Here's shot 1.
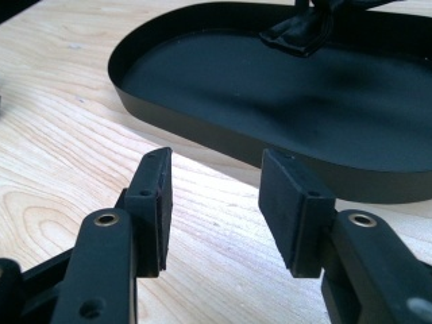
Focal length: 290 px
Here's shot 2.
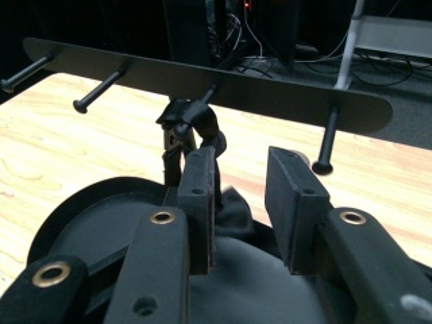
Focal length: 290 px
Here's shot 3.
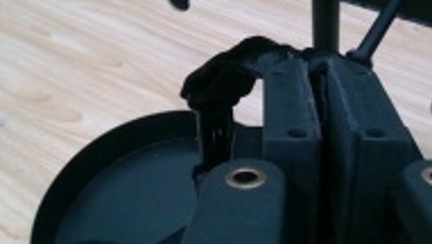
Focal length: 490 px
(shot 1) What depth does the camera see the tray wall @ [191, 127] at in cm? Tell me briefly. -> Around 20.6 centimetres.
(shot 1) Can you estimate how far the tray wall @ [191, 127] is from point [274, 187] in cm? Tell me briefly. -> I get 12.2 centimetres.
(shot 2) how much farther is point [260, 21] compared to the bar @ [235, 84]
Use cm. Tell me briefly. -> Point [260, 21] is 157.6 centimetres farther back.
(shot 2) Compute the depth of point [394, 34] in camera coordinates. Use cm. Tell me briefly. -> 126.7 centimetres.
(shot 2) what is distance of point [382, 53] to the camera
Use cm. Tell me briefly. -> About 168.2 centimetres.
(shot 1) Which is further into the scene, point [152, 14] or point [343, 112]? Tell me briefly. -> That would be point [152, 14].
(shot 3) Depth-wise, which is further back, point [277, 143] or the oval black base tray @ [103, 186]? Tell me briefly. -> The oval black base tray @ [103, 186], by depth.
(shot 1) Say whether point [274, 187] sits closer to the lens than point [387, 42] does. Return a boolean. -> true
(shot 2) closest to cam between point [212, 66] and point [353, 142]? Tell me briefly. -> Point [353, 142] is closer to the camera.
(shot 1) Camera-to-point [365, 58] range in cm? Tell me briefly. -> The depth is 24.8 centimetres.
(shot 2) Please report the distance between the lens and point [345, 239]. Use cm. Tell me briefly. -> Looks like 6.2 centimetres.
